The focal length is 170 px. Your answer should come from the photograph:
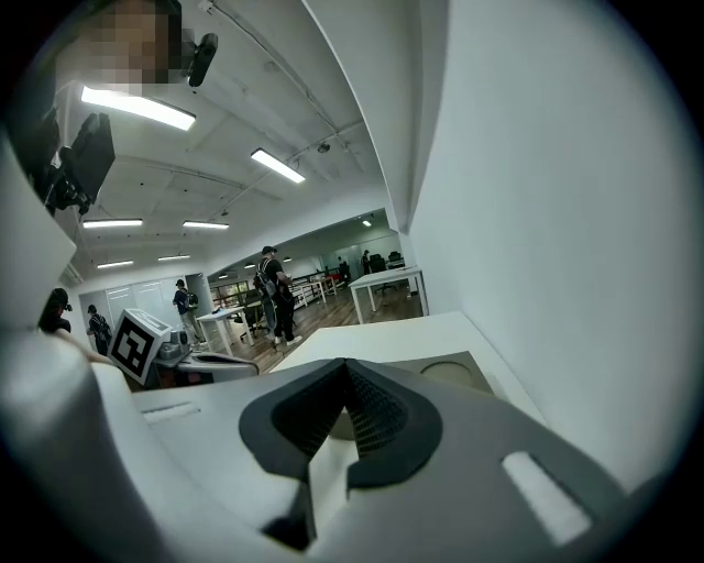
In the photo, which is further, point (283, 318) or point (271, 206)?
point (271, 206)

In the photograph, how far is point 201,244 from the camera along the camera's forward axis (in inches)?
186.48

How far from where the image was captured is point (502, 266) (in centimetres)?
25.0

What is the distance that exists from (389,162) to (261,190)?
3.978m

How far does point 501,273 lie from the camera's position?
257 millimetres

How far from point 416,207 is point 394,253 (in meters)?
3.688

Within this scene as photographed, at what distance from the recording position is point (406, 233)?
319.0cm

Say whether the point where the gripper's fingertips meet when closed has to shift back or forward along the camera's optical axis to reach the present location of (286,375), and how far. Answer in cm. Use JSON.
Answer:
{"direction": "back", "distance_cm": 3.4}

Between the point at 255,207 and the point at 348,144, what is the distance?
3233 mm

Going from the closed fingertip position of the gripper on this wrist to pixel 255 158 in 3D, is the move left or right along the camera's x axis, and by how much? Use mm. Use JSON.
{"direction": "left", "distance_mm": 1340}

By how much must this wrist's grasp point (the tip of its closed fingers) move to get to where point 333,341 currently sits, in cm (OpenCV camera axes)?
(-4.0, 19.0, 49.1)

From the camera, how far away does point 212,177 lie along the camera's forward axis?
2525 mm

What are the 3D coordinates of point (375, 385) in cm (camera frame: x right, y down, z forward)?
(1.4, 5.0, 6.9)

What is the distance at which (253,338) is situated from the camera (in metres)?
3.210

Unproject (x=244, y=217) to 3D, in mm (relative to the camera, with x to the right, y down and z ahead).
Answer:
(-3055, -1789, 4421)

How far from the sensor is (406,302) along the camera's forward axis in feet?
10.729

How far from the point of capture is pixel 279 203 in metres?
4.202

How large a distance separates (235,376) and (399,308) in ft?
10.367

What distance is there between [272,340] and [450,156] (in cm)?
341.4

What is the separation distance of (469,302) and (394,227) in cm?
347.1

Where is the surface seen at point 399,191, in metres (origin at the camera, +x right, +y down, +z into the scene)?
(0.428, -0.678, 1.217)

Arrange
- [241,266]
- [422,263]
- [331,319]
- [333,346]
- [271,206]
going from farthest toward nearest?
[241,266] → [271,206] → [331,319] → [422,263] → [333,346]

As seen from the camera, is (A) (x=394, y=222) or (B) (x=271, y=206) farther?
(B) (x=271, y=206)

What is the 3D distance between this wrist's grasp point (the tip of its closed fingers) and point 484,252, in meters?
0.398

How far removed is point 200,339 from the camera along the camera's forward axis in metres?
3.105

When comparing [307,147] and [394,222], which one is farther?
[394,222]

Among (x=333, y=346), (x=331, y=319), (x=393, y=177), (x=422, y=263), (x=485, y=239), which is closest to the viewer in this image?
(x=485, y=239)
